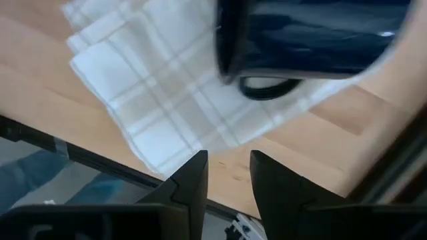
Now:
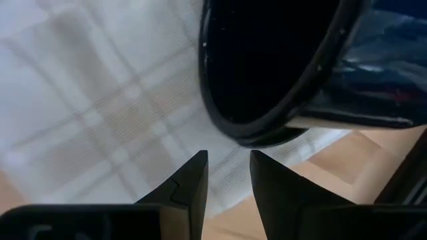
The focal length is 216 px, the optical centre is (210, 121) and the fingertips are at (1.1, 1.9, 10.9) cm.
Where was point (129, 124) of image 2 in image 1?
[173, 85]
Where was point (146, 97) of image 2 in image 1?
[182, 67]
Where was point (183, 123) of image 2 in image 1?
[207, 83]
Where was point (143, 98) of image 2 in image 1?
[180, 68]
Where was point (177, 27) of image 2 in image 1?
[199, 18]
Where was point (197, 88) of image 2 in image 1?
[215, 59]
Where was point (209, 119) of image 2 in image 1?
[222, 80]
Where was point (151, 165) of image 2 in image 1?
[187, 111]
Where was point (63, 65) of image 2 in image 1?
[133, 50]
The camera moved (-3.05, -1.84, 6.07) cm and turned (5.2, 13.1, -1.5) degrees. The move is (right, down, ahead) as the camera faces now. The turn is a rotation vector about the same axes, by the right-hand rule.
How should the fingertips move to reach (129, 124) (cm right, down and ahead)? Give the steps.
In image 1: (173, 85)
Lens distortion: small
Without the rotation = (173, 85) rotated by (-5.2, -13.1, 1.5) degrees = (121, 102)
Parallax in y = 102 - 124 = -22 px
Pixels from centre = 102 - 121 = -19 px
Depth = (focal length × move down - pixels from centre × move ahead) / parallax = (216 × (-1.84) - (-19) × 6.07) / (-22) = (-397.44 - (-115.33)) / (-22) = -282.11 / (-22) = 12.8 cm
Right of the camera = (x - centre x) × depth / focal length = (129 - 210) × 12.8 / 216 = -4.8 cm
Down from the camera = (y - centre y) × depth / focal length = (124 - 121) × 12.8 / 216 = 0.2 cm
From the fingertips = (right, down, depth) - fingertips = (-4.8, 0.2, 12.8) - (1.1, 1.9, 10.9) = (-5.9, -1.7, 1.9) cm
Would the fingertips close on that exact spot? no
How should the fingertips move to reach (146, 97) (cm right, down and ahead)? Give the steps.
In image 1: (182, 67)
Lens distortion: small
Without the rotation = (182, 67) rotated by (-5.2, -13.1, 1.5) degrees = (132, 84)
Parallax in x = 132 - 146 = -14 px
Pixels from centre = 132 - 210 = -78 px
Depth = (focal length × move right - pixels from centre × move ahead) / parallax = (216 × (-3.05) - (-78) × 6.07) / (-14) = (-658.8 - (-473.46)) / (-14) = -185.34 / (-14) = 13.2 cm
Right of the camera = (x - centre x) × depth / focal length = (146 - 210) × 13.2 / 216 = -3.9 cm
Down from the camera = (y - centre y) × depth / focal length = (97 - 121) × 13.2 / 216 = -1.5 cm
From the fingertips = (right, down, depth) - fingertips = (-3.9, -1.5, 13.2) - (1.1, 1.9, 10.9) = (-5.0, -3.4, 2.3) cm
Would the fingertips close on that exact spot? no
